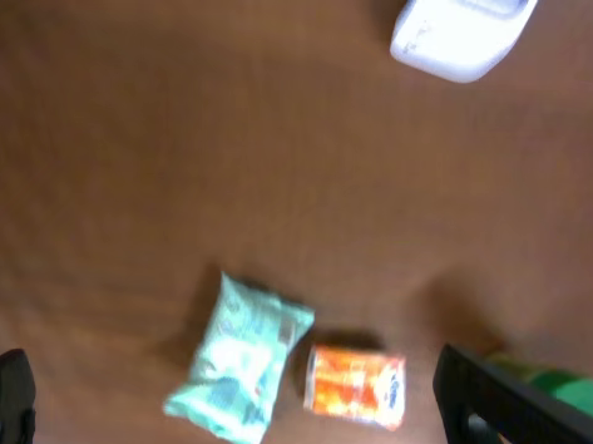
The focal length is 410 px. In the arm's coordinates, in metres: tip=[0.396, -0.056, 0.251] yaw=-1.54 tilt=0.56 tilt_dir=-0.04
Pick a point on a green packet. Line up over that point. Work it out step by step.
Green packet: pixel (226, 396)
Where the gripper would land: (221, 296)
Offset right in the picture ≈ 0.005 m
Offset up in the picture ≈ -0.079 m
Picture right, in the arm's axes = (cos(yaw), sin(yaw)) = (cos(-1.54), sin(-1.54)) = (0.031, -1.000)
Picture up, in the arm's axes = (-sin(yaw), cos(yaw)) = (1.000, 0.031)
Move = offset right × picture right + offset up × picture up = 0.005 × (0.031, -1.000) + (-0.079) × (1.000, 0.031) = (-0.079, -0.007) m
Target = tip + move = (0.396, -0.056) + (-0.079, -0.007) = (0.317, -0.063) m
Distance to move = √((-0.079)² + (-0.007)²) = 0.079 m
Lined up before the move (within 0.02 m)? 0.079 ≥ 0.02, so no
